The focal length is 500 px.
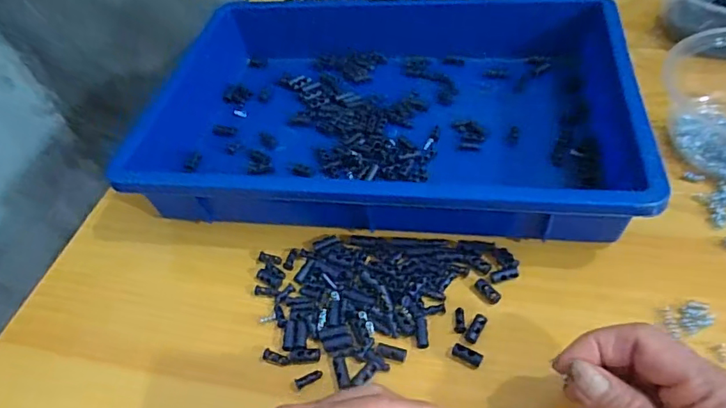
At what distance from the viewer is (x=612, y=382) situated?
8.89 inches

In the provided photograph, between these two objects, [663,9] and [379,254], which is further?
[663,9]

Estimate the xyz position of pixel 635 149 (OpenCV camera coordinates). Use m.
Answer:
(0.175, -0.035, 0.315)

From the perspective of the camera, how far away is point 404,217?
1.127 ft

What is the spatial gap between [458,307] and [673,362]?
0.13 m

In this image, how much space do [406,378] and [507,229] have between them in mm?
117

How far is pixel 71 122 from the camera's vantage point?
90.0 centimetres

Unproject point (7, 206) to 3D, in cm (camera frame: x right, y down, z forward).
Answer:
(-58.5, 0.4, 85.4)

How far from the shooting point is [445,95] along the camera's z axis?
0.45 metres

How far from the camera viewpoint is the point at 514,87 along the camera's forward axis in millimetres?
443

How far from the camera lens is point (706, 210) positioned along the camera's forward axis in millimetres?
343

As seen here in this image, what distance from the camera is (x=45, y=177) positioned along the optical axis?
0.89 m

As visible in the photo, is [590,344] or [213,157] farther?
[213,157]

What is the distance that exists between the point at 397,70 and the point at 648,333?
1.114ft

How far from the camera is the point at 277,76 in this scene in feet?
1.61

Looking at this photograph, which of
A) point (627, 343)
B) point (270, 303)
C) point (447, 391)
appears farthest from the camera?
point (270, 303)

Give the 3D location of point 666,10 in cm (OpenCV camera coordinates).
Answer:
(29.8, -19.0, 48.5)

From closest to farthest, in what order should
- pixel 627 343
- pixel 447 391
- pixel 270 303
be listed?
pixel 627 343 → pixel 447 391 → pixel 270 303

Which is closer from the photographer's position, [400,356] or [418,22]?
[400,356]

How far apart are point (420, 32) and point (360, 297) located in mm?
296

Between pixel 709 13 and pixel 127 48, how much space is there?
2.348ft

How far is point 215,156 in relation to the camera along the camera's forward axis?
0.42 m

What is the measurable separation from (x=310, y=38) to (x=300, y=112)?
0.311 ft
